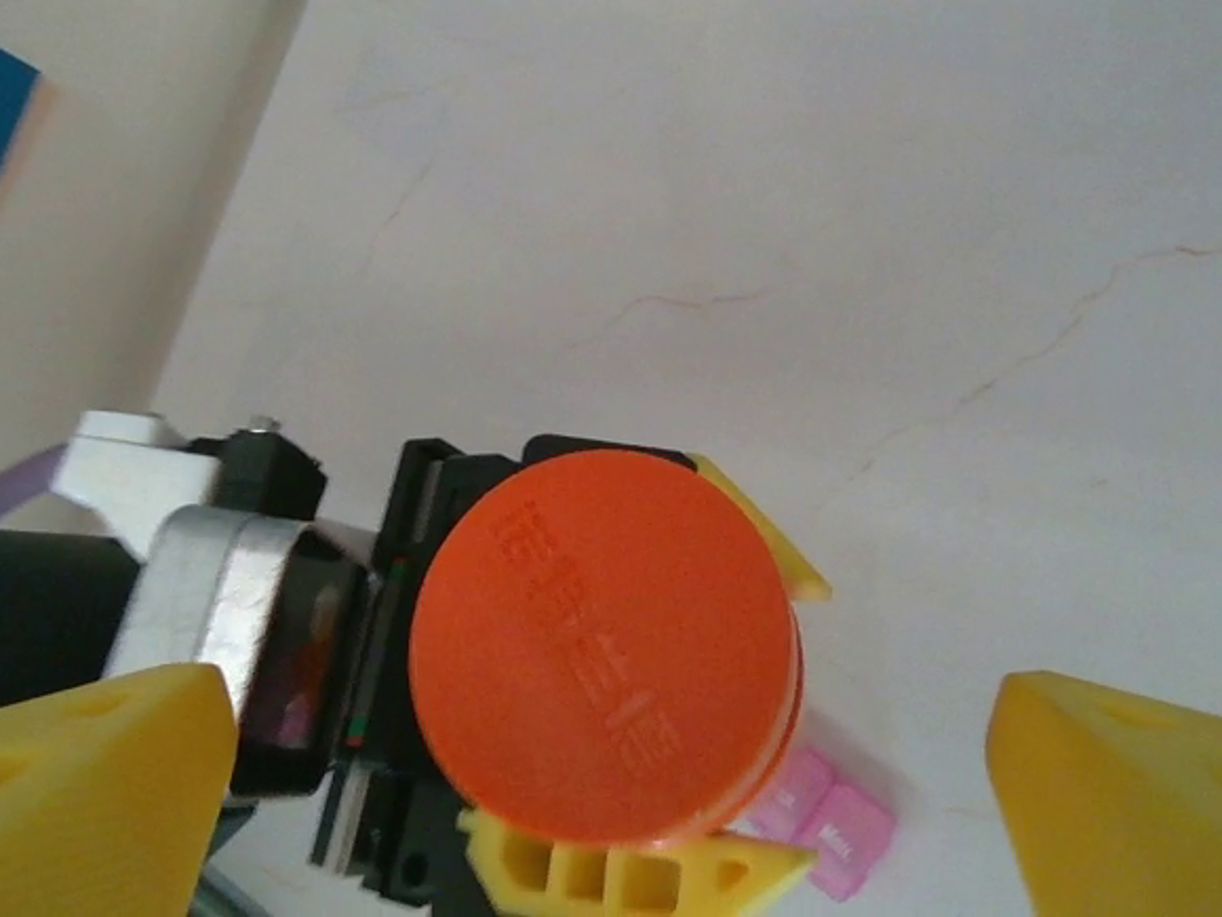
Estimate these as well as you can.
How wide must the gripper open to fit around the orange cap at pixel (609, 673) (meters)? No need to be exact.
0.05 m or so.
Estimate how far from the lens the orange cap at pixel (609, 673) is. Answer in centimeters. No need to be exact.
10 cm, roughly.
